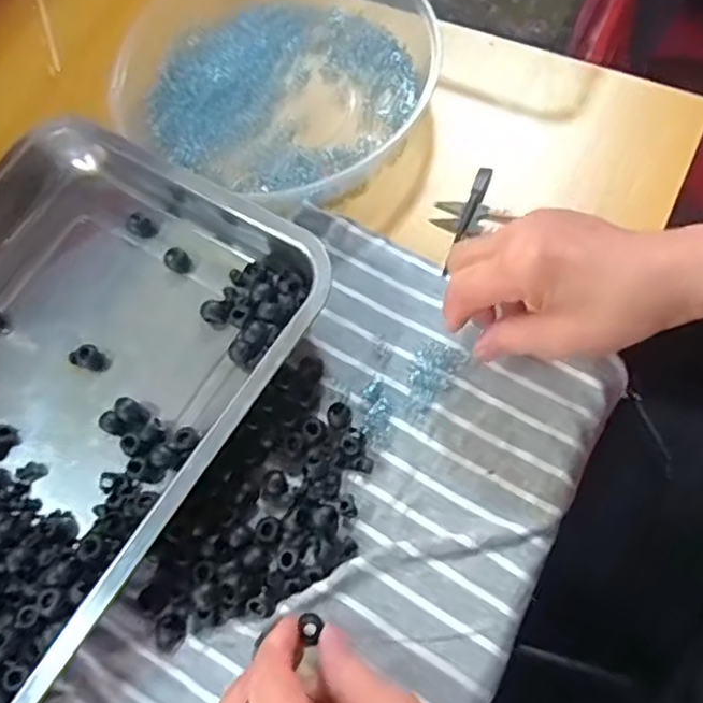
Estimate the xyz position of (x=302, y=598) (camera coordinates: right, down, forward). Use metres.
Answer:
(-0.026, 0.132, 0.361)

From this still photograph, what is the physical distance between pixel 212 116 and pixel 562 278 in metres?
0.300

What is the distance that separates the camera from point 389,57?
1.604ft

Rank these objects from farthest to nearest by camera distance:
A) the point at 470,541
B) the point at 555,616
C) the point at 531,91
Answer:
1. the point at 531,91
2. the point at 555,616
3. the point at 470,541

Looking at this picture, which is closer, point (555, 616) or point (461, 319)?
point (461, 319)

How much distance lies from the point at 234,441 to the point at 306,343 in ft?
0.250

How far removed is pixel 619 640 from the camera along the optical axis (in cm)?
40.5

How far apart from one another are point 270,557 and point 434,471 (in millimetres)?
103

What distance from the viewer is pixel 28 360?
0.441m

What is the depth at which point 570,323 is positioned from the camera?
1.068ft

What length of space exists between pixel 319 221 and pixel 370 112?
101 mm

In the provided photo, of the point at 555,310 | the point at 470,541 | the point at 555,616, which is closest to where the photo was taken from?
the point at 555,310

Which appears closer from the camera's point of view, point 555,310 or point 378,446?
point 555,310

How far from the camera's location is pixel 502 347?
365mm

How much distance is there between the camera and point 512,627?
13.78 inches

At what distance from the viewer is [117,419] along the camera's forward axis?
403mm

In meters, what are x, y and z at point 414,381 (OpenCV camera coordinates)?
(0.038, 0.018, 0.401)

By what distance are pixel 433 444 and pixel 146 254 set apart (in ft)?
0.755

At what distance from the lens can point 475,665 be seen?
13.64 inches

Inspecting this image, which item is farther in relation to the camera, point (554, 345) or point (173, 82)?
point (173, 82)

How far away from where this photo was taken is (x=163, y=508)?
35.2cm

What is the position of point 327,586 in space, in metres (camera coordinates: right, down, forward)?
(-0.013, 0.126, 0.362)

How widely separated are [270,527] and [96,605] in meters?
0.094
